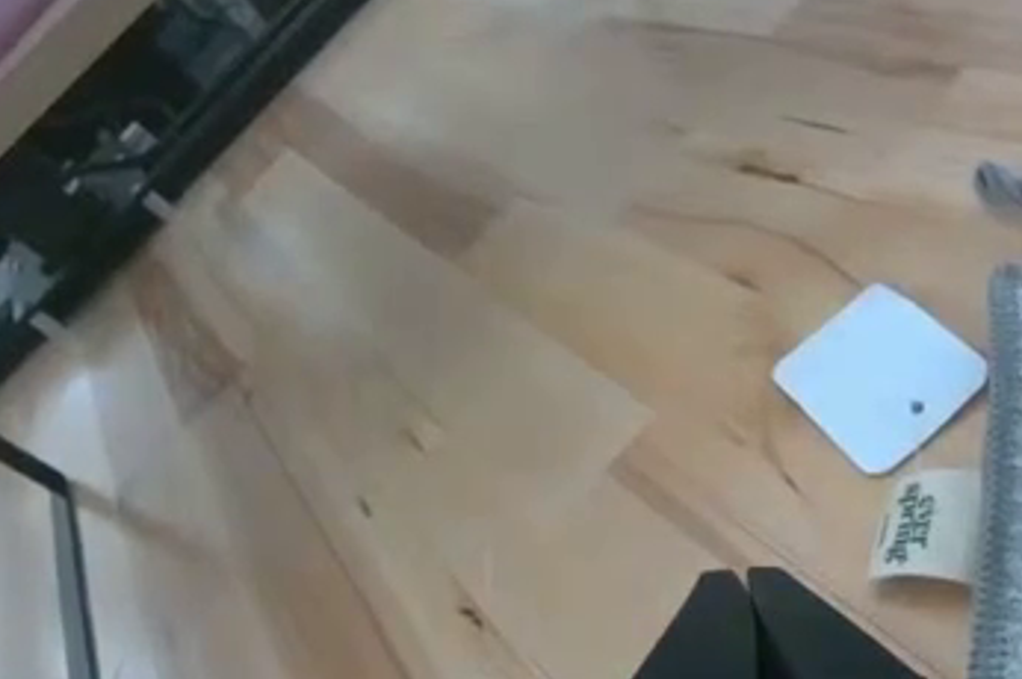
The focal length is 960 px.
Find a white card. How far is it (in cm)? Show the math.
Pixel: (884, 376)
Edge pixels: (824, 429), (935, 323)
Size in the image = √((935 - 824)² + (429 - 323)²) = 153 px
True size ≈ 3.5 cm
Depth = focal length · true size / size in the image = 960 · 3.5 / 153 = 22.0 cm
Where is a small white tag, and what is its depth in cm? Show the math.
Pixel: (931, 515)
Edge pixels: (880, 523), (977, 527)
Size in the image = √((977 - 880)² + (527 - 523)²) = 97 px
True size ≈ 1.9 cm
Depth = focal length · true size / size in the image = 960 · 1.9 / 97 = 18.8 cm
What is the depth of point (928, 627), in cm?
18.2
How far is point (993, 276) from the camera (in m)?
0.204
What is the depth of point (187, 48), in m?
0.660
